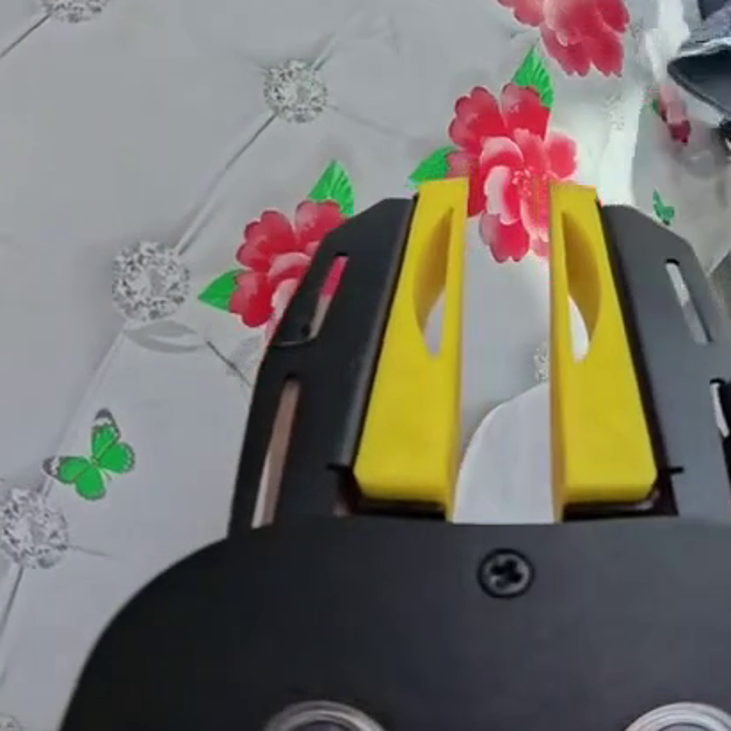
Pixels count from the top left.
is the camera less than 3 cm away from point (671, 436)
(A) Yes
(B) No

B

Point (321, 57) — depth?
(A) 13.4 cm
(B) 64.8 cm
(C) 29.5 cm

C

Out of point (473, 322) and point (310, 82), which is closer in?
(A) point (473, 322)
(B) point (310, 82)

B

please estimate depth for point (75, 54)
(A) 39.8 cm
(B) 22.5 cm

B

